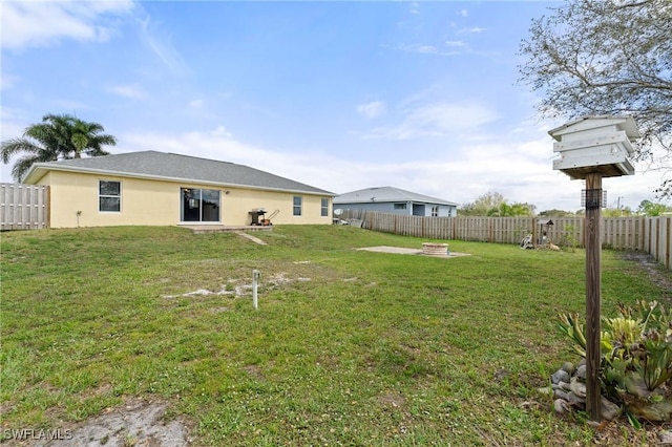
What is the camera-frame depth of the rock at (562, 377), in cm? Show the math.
Opposite edges: (551, 376), (570, 376)
True size across the view ≈ 16.9 cm
Apparent size = 570 - 551 = 19 px
Focal length ≈ 310 px
Distance = focal length * true size / apparent size = 310 * 16.9 / 19 = 275.7 cm
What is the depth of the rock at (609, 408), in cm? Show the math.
Opposite edges: (605, 397), (605, 419)
True size across the view ≈ 15.8 cm
Apparent size = 419 - 397 = 22 px
Distance = focal length * true size / apparent size = 310 * 15.8 / 22 = 222.6 cm
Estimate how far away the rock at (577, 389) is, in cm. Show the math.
Opposite edges: (570, 382), (586, 395)
True size across the view ≈ 16.1 cm
Apparent size = sqrt((586 - 570)^2 + (395 - 382)^2) = 21 px
Distance = focal length * true size / apparent size = 310 * 16.1 / 21 = 237.7 cm
